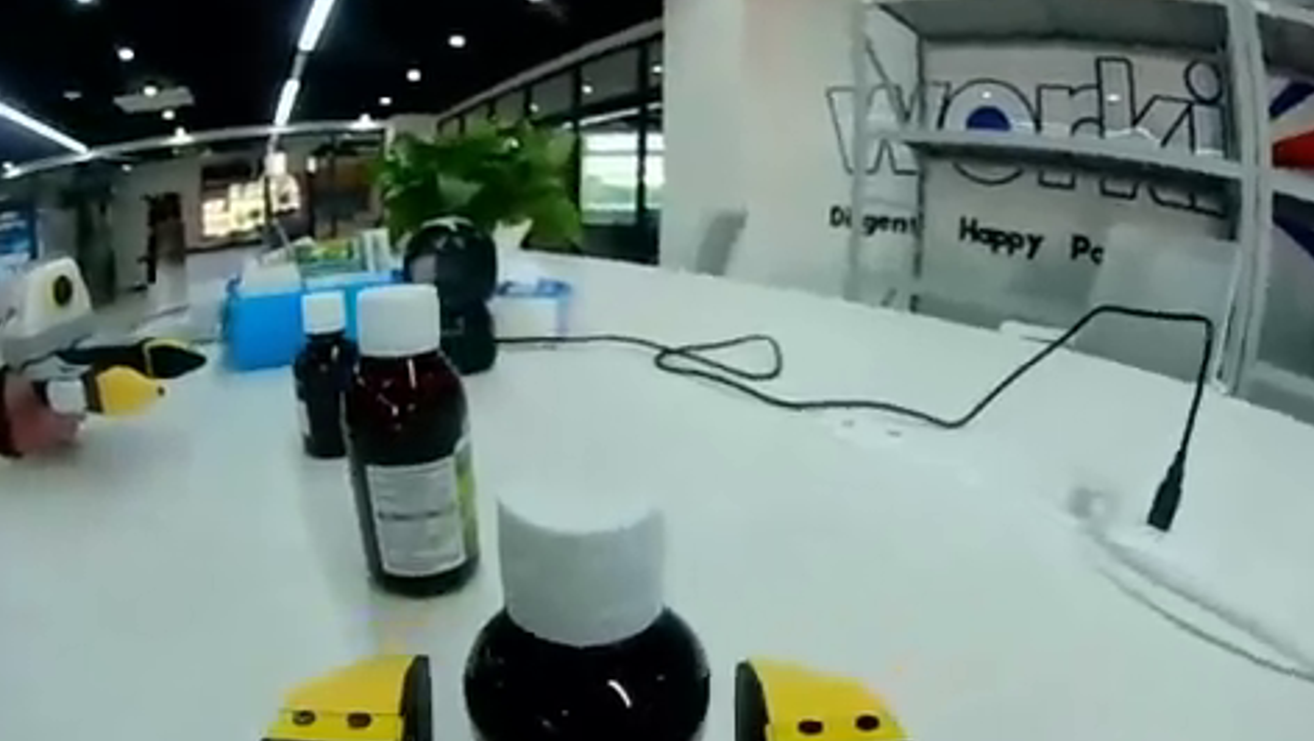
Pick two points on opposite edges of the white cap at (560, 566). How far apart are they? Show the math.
Physical size: about 2.5 cm
Edge pixels: (502, 566), (661, 566)
Apparent size = 661 - 502 = 159 px
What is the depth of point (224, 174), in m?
5.165
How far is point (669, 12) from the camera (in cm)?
294.8
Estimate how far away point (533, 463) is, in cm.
34.2
